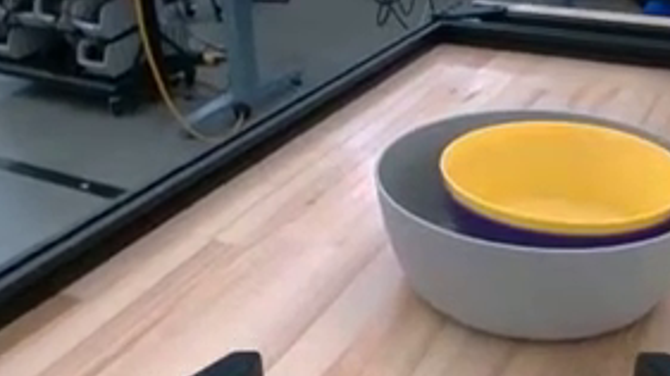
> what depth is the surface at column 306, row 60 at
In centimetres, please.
Estimated at 387.4 centimetres.
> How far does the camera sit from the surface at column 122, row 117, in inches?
About 136.7 inches from the camera.
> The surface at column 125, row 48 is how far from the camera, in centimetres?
Somewhere near 363.0 centimetres.
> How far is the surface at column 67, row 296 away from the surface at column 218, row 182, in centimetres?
It comes to 14.4 centimetres.
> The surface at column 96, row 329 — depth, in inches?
I'd estimate 14.7 inches.
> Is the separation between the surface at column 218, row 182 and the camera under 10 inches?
No.
